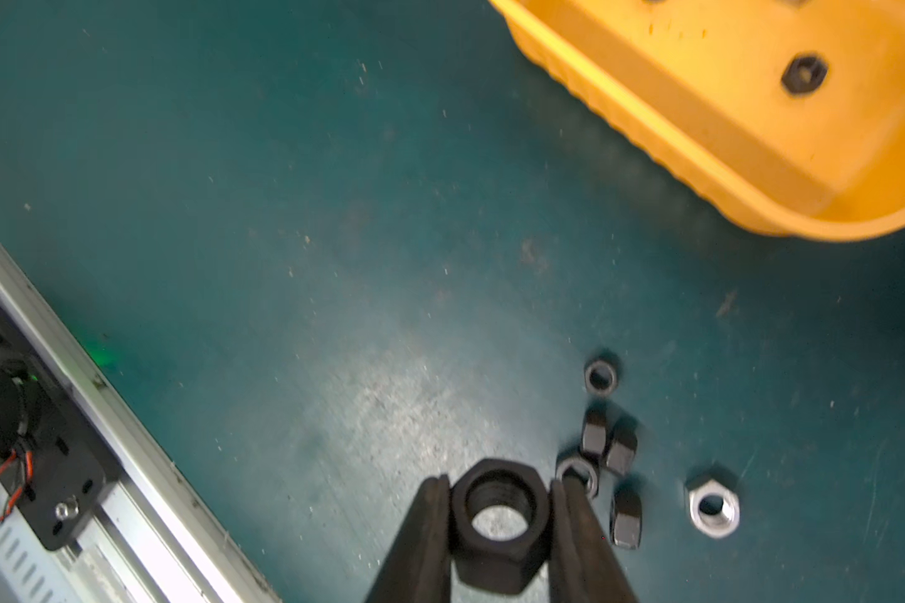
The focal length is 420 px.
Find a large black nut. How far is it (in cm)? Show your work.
Pixel: (502, 570)
Edge pixels: (451, 527), (549, 527)
Size in the image = 549 - 451 = 98 px
Actual size ≈ 1.8 cm
Depth = focal length × actual size / size in the image = 420 × 1.8 / 98 = 7.7 cm
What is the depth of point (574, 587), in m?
0.068
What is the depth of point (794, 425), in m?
0.224
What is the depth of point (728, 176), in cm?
18.2
